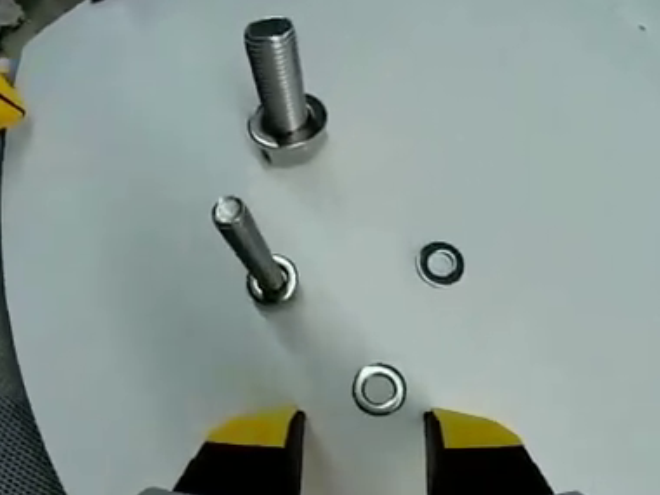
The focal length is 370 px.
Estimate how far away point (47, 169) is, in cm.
18.2
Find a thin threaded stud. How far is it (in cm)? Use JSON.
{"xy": [247, 250], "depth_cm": 10.5}
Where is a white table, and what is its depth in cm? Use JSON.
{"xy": [587, 98], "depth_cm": 19.1}
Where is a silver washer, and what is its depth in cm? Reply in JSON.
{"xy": [379, 389], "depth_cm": 12.9}
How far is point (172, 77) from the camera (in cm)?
20.6
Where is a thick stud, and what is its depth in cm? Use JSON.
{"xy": [282, 91], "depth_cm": 13.5}
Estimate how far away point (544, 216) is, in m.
0.16
